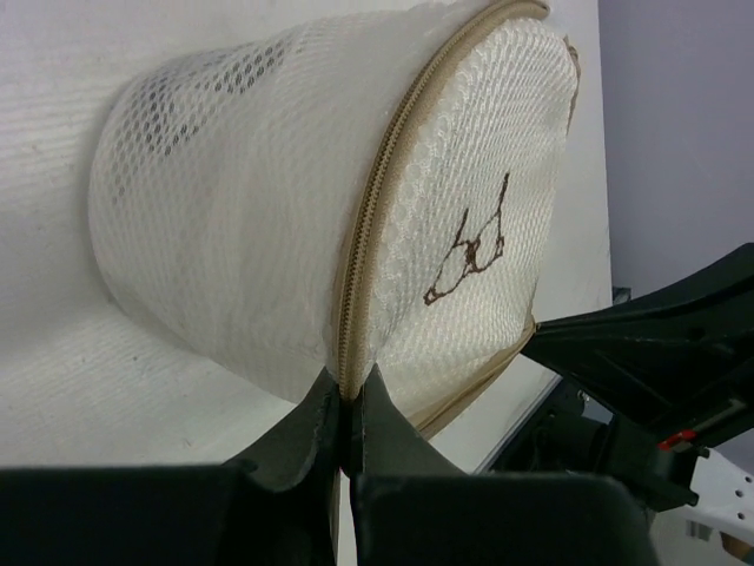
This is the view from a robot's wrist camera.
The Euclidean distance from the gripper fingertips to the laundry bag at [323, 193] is 5.7 cm.
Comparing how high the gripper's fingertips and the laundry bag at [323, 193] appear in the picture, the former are lower.
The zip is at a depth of 11.2 cm.
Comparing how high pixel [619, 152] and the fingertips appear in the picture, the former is higher.
